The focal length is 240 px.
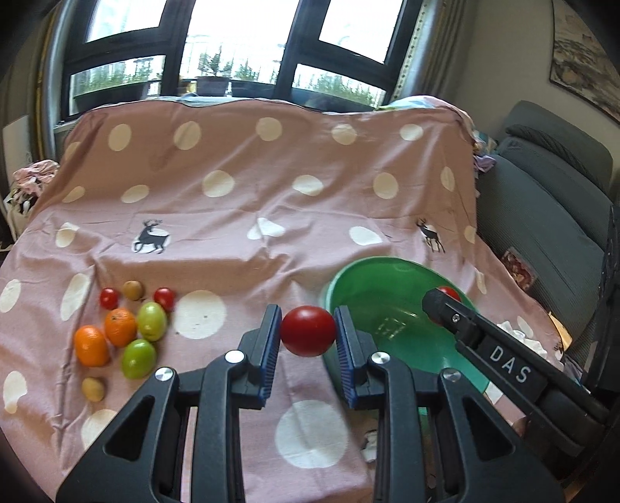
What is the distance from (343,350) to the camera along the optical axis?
0.286 ft

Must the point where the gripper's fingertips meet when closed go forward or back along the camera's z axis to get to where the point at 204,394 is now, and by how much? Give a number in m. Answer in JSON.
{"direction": "back", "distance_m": 0.076}

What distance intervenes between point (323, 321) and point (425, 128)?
0.65m

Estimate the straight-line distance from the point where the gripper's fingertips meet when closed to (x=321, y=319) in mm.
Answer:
24

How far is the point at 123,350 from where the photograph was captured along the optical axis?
0.18 m

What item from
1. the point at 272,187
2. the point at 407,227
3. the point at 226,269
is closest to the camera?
the point at 226,269

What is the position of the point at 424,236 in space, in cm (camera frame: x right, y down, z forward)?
(25.9, -3.8, 49.9)

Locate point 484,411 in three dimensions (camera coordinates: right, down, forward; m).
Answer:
(0.051, 0.046, 0.043)

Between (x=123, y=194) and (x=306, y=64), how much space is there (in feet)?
3.38

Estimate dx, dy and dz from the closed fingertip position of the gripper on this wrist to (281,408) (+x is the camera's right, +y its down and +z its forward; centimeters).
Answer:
(-2.7, 10.9, 5.4)

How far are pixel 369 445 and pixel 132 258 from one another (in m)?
0.34

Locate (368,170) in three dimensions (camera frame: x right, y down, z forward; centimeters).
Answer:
(14.3, -20.4, 55.3)

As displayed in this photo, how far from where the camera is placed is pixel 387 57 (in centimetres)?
96.8

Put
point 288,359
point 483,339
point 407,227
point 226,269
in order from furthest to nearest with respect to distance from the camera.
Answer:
point 407,227, point 226,269, point 288,359, point 483,339

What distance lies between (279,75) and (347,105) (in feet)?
1.55

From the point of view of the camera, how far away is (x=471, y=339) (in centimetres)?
7.5

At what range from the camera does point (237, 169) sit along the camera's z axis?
0.47m

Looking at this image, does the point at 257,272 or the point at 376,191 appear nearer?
the point at 257,272

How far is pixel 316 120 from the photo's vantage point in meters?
0.55

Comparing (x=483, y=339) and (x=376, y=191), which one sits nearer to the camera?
(x=483, y=339)

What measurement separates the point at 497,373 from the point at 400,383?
0.04m

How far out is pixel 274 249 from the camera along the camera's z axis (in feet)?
1.05

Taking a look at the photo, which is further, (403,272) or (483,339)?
(403,272)

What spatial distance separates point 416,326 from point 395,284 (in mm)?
68

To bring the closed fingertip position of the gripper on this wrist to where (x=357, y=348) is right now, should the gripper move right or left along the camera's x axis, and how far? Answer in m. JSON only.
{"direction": "right", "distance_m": 0.018}

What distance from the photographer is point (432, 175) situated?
530 millimetres

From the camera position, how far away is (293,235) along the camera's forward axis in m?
0.39
